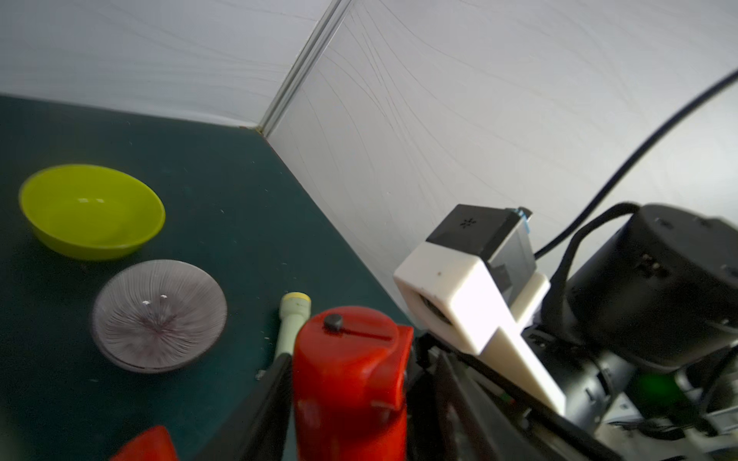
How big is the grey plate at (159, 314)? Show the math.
Real span ≈ 11.0 cm
Edges: (127, 268), (188, 363)
Span in pixels = sqrt((188 - 127)^2 + (363 - 268)^2) = 113 px
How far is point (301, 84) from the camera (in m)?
0.73
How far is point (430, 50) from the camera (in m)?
0.59
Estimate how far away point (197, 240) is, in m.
0.40
